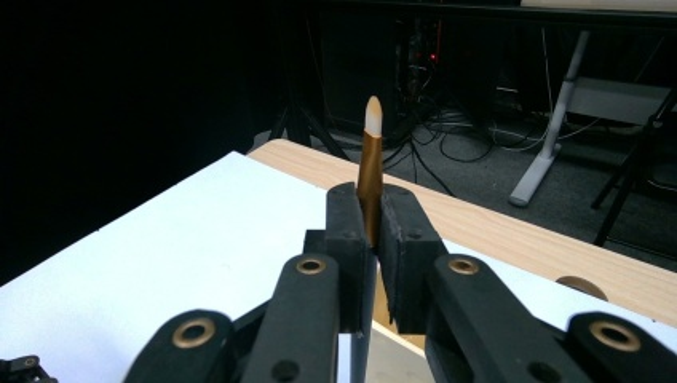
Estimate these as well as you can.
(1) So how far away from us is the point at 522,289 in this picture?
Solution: roughly 13.7 inches
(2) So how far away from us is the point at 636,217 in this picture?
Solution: roughly 49.8 inches
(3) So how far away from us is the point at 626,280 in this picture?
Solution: roughly 14.5 inches
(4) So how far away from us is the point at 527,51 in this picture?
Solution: roughly 67.3 inches
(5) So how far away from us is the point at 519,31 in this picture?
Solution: roughly 66.3 inches
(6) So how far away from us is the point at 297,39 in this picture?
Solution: roughly 56.0 inches
